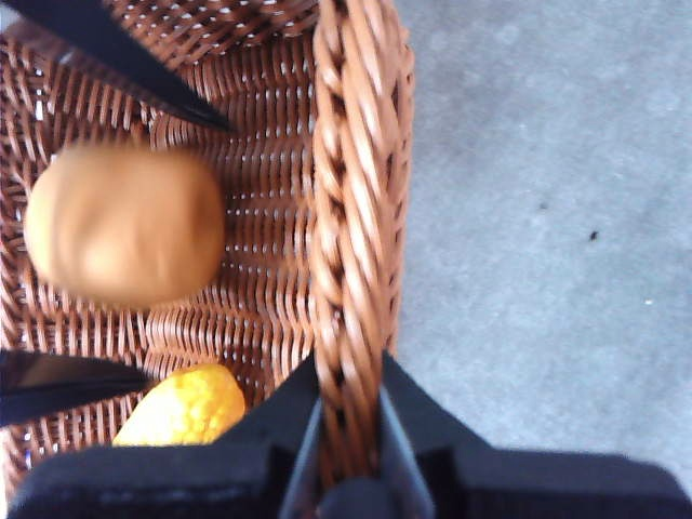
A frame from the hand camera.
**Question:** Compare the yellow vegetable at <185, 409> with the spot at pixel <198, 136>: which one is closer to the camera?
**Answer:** The yellow vegetable at <185, 409>, it seems.

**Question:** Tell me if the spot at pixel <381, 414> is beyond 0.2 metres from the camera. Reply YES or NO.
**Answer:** NO

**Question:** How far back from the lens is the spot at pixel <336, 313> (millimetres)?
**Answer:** Roughly 101 millimetres.

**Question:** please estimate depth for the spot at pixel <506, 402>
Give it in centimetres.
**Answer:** Roughly 22.6 centimetres from the viewpoint.

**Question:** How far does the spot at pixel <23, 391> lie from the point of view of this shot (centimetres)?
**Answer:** About 14.6 centimetres from the camera.

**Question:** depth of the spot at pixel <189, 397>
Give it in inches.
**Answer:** Roughly 6.9 inches from the viewpoint.

